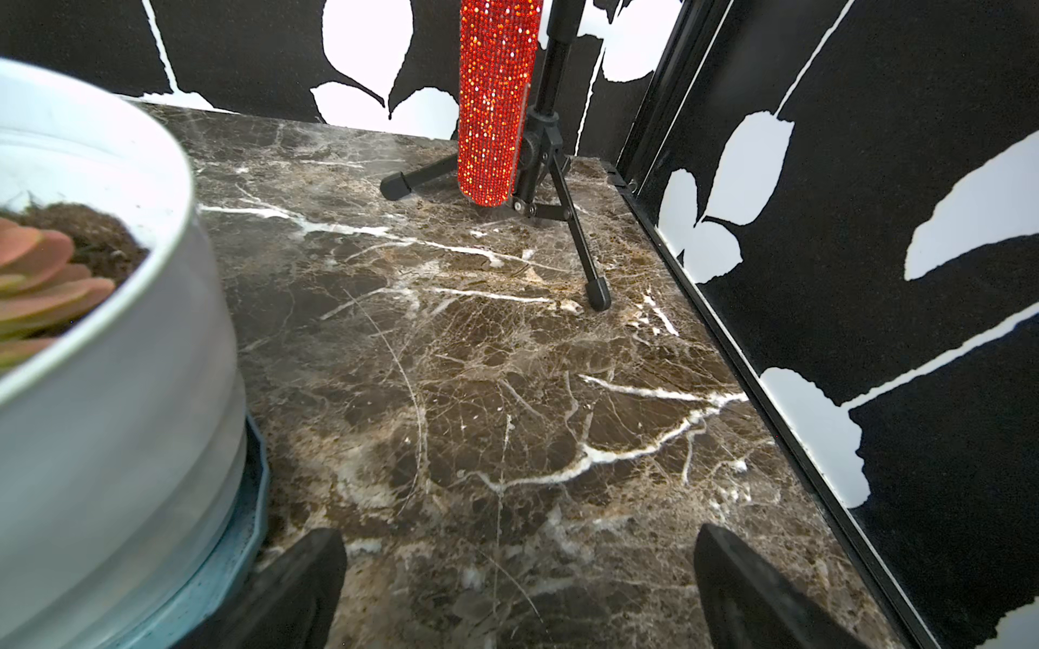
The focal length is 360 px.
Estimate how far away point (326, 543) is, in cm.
8.5
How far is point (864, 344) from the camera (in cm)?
25.3
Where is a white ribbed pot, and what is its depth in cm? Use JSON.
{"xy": [120, 409], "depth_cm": 6.4}
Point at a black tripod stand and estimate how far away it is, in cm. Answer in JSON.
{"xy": [543, 158], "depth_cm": 25.9}
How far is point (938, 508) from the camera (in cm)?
22.0
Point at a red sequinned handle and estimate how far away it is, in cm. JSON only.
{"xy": [499, 23], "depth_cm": 16.4}
